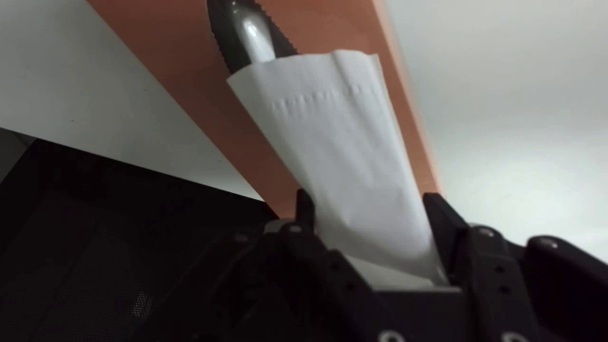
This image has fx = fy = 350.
lens-to-spot at pixel (272, 124) distance:
143 millimetres.
measured distance the pink box near (190, 95) to the tissue near (351, 142):
95 millimetres.
the tissue near (351, 142) vs the pink box near (190, 95) farther:
The pink box.
the spot at pixel (487, 124) observed depth:
338 millimetres.
the spot at pixel (219, 124) observed depth:
196 millimetres.
